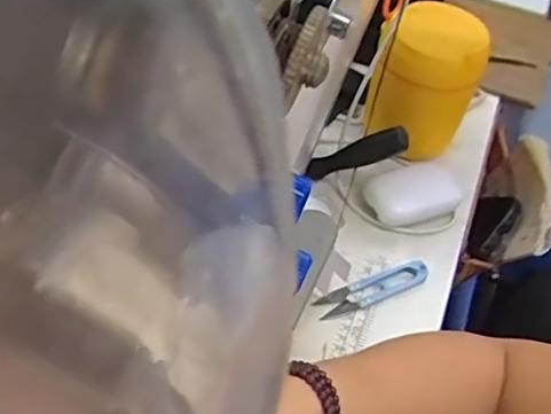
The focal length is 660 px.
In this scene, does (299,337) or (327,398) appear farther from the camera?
(299,337)

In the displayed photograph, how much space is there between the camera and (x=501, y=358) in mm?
393

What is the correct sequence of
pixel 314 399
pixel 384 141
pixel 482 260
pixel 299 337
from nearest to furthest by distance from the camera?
pixel 314 399, pixel 299 337, pixel 384 141, pixel 482 260

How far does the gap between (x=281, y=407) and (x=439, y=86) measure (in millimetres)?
375

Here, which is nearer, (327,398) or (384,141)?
(327,398)

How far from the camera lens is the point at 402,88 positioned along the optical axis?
58.1cm

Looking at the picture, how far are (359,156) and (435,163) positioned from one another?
92 mm

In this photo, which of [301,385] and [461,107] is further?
[461,107]

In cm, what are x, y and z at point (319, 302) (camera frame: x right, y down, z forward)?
(3.5, 7.5, 52.6)

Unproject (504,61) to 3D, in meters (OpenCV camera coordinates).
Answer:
(0.254, -0.161, 0.749)

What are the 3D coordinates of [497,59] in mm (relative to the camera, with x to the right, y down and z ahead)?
(245, -163, 745)

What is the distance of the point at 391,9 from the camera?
59.7 cm

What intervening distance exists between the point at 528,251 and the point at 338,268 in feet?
0.767

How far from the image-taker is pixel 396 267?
55.4 cm

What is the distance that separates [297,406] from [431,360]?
11.6cm

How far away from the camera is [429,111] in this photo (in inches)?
23.56

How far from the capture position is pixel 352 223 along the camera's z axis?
0.585 meters

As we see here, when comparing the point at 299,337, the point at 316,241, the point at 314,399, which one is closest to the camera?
the point at 314,399

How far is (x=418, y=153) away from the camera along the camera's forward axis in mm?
644

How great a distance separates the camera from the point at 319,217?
460 mm

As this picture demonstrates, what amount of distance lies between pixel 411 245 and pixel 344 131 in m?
0.142

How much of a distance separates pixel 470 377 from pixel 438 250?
21.1cm

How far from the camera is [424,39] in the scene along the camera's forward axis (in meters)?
0.594
